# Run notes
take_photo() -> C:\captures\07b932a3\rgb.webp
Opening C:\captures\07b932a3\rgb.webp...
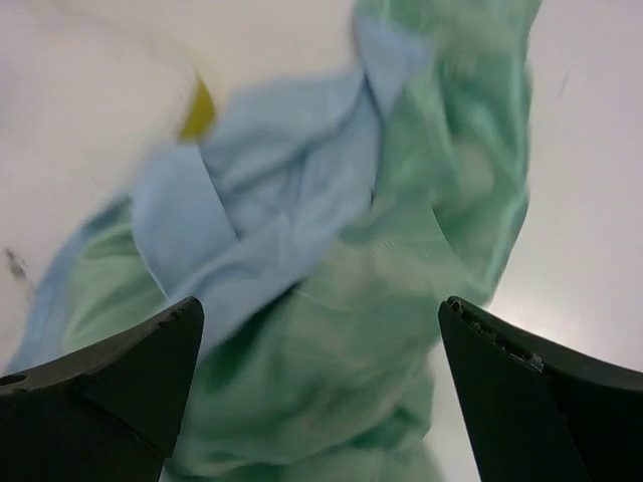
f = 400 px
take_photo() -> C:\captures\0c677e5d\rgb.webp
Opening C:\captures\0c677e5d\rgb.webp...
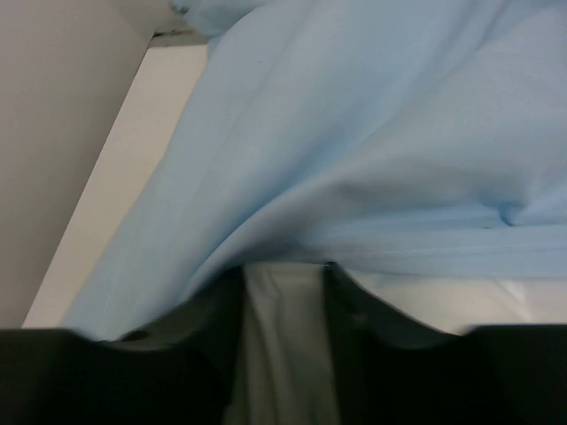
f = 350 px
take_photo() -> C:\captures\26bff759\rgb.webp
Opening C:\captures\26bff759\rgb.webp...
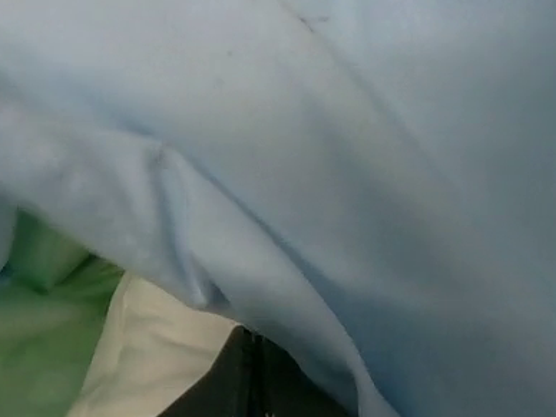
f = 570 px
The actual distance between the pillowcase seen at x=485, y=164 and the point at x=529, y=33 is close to 4.2 centimeters.
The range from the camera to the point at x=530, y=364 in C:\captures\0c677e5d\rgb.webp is 3.2 centimeters.
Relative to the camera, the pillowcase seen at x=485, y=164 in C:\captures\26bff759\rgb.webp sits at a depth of 17.4 centimeters.
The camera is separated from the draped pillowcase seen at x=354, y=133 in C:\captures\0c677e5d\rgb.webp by 18.5 centimeters.
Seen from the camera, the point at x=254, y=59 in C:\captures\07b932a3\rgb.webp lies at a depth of 34.0 centimeters.
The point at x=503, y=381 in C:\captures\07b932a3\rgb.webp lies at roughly 9.6 centimeters from the camera.
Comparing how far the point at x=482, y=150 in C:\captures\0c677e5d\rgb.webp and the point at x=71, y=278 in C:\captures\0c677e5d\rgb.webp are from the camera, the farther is the point at x=71, y=278 in C:\captures\0c677e5d\rgb.webp.
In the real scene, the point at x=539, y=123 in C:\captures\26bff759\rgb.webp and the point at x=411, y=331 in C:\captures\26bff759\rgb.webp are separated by 7.4 centimeters, point to point.
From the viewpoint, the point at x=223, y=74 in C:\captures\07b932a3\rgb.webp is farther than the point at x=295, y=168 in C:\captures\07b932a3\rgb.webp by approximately 6.0 centimeters.
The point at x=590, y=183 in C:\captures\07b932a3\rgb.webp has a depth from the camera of 29.4 centimeters.
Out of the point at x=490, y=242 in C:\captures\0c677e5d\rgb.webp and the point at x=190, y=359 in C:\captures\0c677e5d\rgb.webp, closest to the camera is the point at x=190, y=359 in C:\captures\0c677e5d\rgb.webp.
